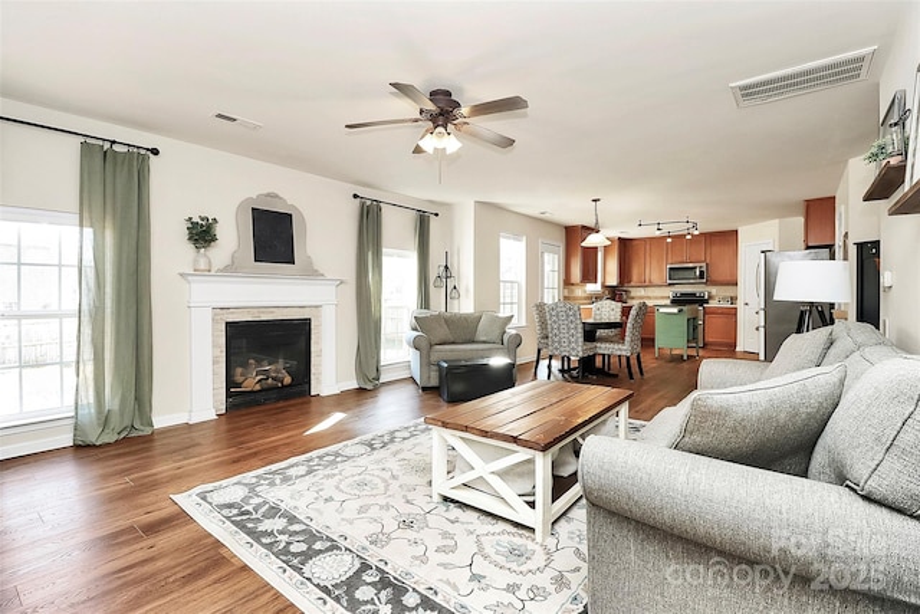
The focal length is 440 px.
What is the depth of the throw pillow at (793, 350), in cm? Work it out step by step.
Edge pixels: (762, 380), (831, 327)
Real size: about 42.8 cm
Size in pixels = sqrt((831 - 762)^2 + (380 - 327)^2) = 87 px
Distance from the camera = focal length * real size / size in pixels = 440 * 42.8 / 87 = 216.5 cm
